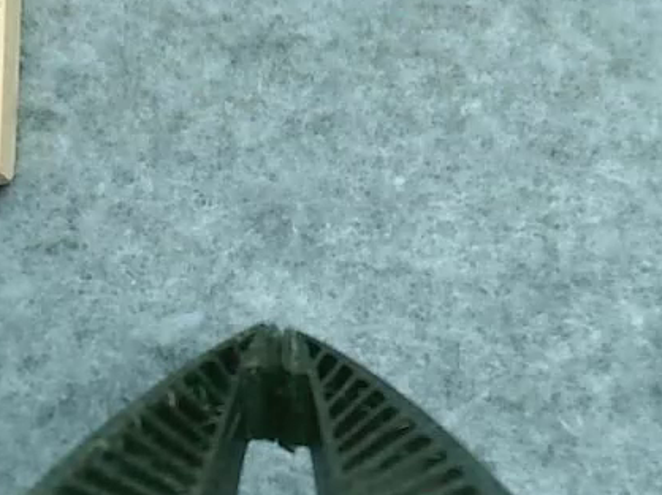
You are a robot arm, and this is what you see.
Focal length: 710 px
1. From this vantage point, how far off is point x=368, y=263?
Point x=368, y=263 sits about 15.4 cm away.
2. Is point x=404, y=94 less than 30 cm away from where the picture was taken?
Yes
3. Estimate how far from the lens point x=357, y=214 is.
Looks like 15.7 cm.
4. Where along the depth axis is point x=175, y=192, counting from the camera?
Estimated at 15.7 cm.
